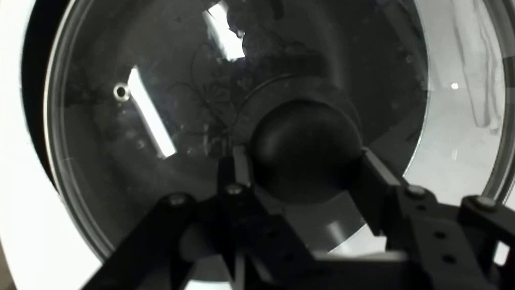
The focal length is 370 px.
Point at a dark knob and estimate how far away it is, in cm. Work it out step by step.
Pixel: (306, 143)
Endpoints: (281, 200), (325, 104)
Span in pixels = √((325 − 281)² + (200 − 104)²) = 106 px
Real span ≈ 4.4 cm
Distance = focal length × real span / span in pixels = 370 × 4.4 / 106 = 15.4 cm
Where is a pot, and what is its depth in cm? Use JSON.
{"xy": [32, 72], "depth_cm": 19.9}
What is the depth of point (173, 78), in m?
0.21
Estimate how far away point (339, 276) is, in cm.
8.3
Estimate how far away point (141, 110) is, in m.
0.21
